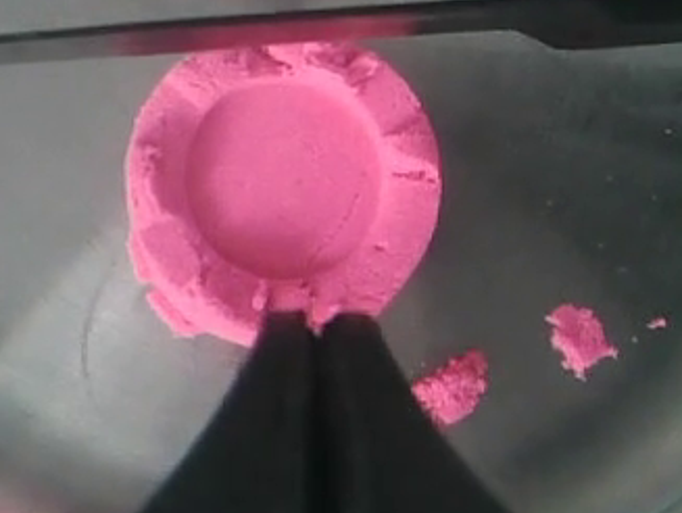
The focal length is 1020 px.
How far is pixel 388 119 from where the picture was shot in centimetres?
19.8

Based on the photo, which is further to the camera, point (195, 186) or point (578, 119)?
point (578, 119)

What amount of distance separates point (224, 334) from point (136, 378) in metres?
0.028

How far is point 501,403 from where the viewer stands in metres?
0.223

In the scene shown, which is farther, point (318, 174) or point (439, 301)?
point (439, 301)

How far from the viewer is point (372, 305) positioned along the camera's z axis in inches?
7.68

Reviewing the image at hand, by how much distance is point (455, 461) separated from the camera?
89 mm

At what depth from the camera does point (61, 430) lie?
0.217 m

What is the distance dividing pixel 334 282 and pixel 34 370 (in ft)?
0.228

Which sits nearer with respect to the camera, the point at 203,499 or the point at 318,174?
the point at 203,499

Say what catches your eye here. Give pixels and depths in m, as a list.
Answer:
- black knife (270,38): 0.199 m
- pink dough (286,182): 0.198 m

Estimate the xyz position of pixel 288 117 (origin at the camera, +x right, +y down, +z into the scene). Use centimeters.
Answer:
(-1.0, -2.7, 19.9)

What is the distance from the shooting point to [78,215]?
222 millimetres

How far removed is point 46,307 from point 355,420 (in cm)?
14.2

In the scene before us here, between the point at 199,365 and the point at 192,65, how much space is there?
0.211ft

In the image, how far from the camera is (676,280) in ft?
0.752

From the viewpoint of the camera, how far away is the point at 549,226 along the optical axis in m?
0.229

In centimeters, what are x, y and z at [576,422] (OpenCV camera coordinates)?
(4.9, 3.4, 22.3)
